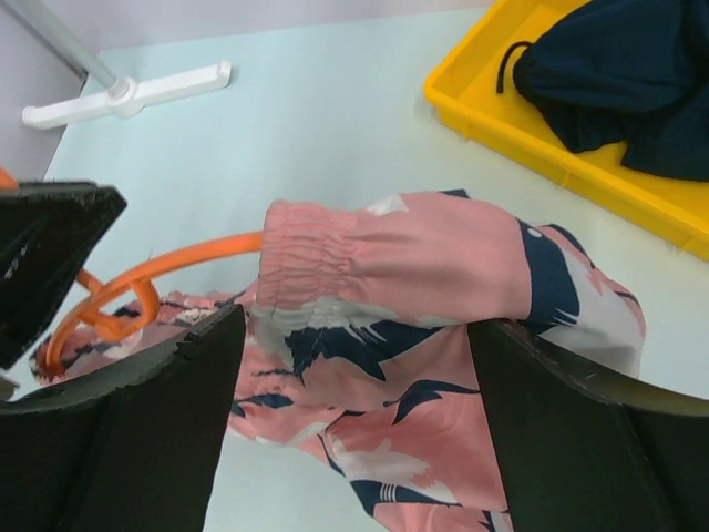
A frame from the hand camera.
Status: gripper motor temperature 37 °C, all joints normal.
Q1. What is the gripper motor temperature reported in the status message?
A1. 37 °C

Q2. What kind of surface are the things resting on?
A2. A pale, light blue-white tabletop

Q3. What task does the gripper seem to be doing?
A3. Putting clothing on a hanger

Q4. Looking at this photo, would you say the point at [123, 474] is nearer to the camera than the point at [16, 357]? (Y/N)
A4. Y

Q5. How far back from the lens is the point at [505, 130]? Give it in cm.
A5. 44.0 cm

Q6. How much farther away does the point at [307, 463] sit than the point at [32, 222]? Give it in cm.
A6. 25.0 cm

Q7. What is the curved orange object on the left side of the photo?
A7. It looks like a plastic clothes hanger.

